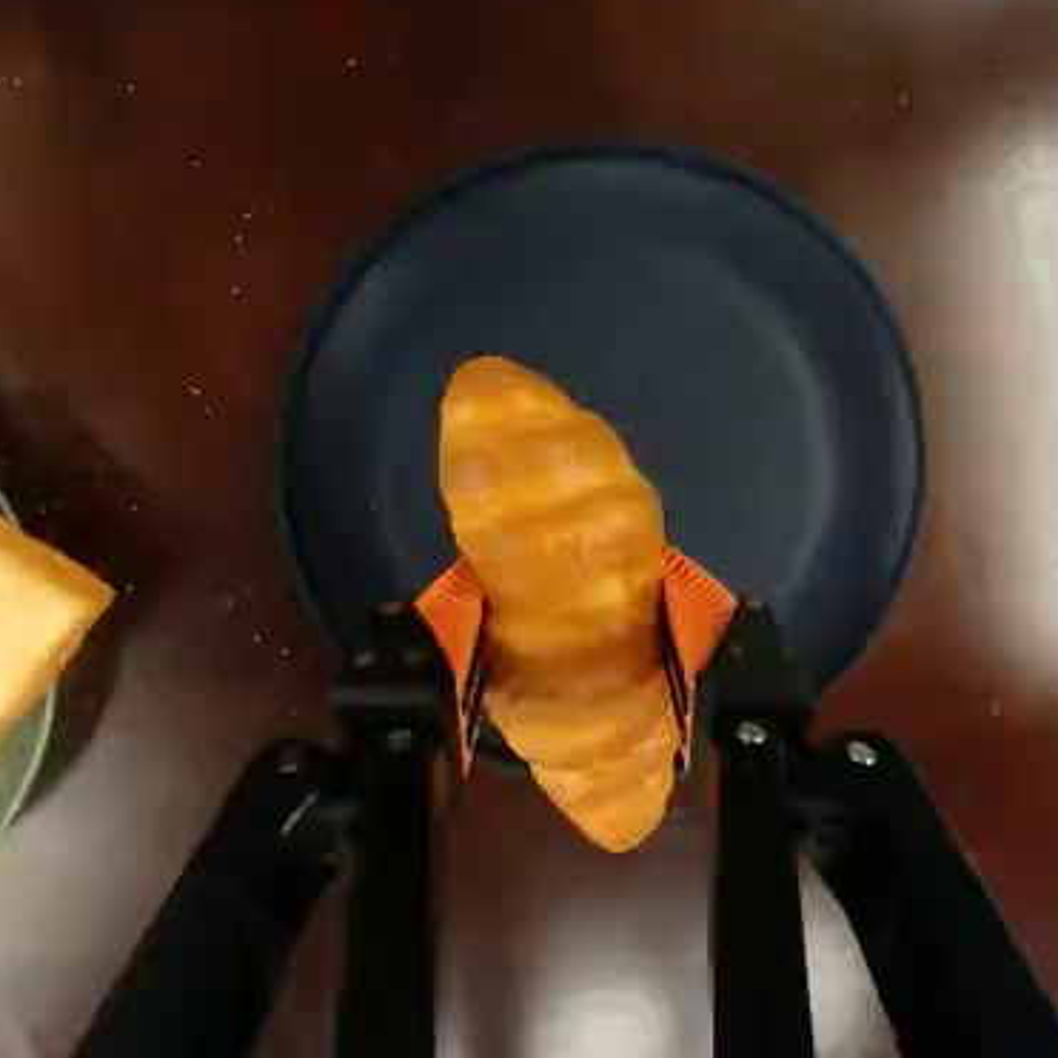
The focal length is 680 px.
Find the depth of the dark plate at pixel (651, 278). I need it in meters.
Maybe 0.272 meters.
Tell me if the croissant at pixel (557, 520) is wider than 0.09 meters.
no
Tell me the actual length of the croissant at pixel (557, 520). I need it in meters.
Estimated 0.136 meters.
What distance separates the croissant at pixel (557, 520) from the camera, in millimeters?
The croissant at pixel (557, 520) sits about 160 millimeters away.
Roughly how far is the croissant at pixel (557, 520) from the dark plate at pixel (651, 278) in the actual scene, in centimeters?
14.7 centimeters
